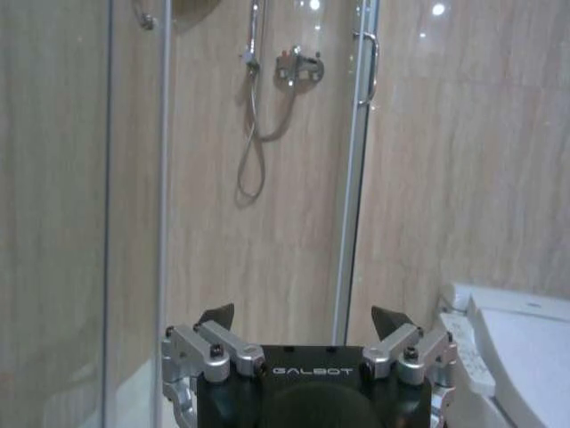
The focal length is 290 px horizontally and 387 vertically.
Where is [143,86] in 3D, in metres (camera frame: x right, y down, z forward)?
(-0.574, -0.379, 1.125)

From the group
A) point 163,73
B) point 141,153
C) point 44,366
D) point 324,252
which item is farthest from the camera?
point 324,252

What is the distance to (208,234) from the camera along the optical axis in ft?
4.528

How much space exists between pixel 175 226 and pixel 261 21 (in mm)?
810

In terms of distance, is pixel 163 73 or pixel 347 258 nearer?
pixel 163 73

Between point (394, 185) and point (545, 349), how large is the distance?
643mm

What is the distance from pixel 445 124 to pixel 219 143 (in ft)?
3.256

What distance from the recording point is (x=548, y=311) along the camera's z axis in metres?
0.964

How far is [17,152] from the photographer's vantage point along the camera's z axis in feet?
2.287

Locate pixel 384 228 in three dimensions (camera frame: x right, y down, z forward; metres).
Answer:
(0.409, 0.041, 1.281)

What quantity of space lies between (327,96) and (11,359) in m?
1.224

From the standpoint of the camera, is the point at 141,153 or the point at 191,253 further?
the point at 191,253

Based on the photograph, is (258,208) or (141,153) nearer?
(141,153)

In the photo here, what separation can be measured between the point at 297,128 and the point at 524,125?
3.057 ft

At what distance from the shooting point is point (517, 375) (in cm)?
77.7

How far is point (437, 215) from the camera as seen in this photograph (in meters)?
1.249

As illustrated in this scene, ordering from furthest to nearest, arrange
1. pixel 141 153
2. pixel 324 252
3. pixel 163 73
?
pixel 324 252, pixel 141 153, pixel 163 73

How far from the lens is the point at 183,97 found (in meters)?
1.360

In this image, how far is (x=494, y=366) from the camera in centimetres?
83.3

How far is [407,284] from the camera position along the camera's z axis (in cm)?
128.1

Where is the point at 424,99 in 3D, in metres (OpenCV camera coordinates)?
(0.564, -0.371, 1.233)

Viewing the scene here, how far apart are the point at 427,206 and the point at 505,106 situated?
16.89 inches

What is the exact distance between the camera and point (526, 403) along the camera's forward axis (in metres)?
0.719
